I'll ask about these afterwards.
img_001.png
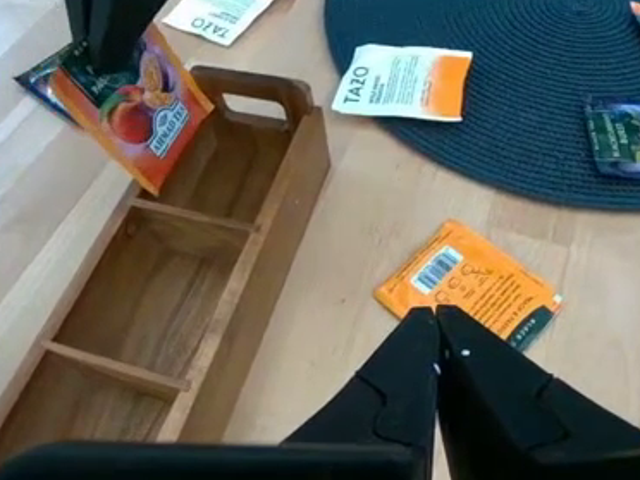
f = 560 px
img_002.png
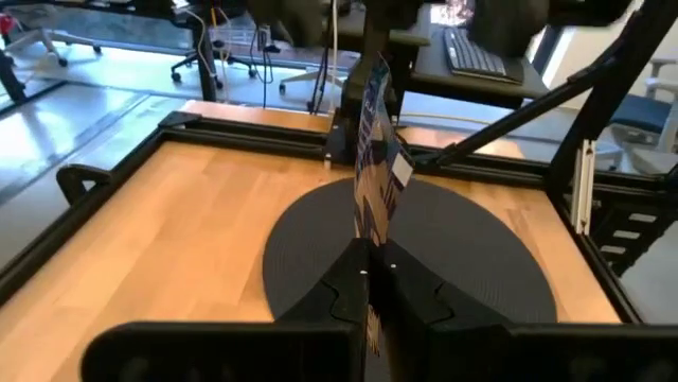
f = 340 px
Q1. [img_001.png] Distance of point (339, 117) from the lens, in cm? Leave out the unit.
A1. 36.5

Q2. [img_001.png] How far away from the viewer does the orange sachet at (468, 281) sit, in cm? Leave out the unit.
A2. 28.6

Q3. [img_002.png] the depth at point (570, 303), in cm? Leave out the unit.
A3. 44.3

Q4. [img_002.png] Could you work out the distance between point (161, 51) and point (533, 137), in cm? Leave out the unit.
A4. 340.9

